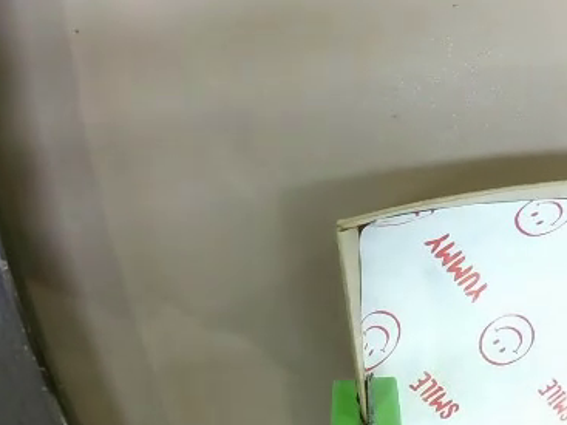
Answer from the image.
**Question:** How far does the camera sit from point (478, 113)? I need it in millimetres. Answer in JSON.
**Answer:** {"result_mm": 145}

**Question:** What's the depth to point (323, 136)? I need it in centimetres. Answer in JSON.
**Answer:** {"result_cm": 15.0}

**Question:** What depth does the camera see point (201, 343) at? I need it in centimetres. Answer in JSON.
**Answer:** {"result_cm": 16.7}

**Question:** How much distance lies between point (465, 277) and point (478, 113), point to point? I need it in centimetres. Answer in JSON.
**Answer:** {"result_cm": 4.5}

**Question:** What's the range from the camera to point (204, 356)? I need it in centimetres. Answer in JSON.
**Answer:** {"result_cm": 16.8}

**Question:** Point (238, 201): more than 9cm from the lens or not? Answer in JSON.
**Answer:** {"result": true}

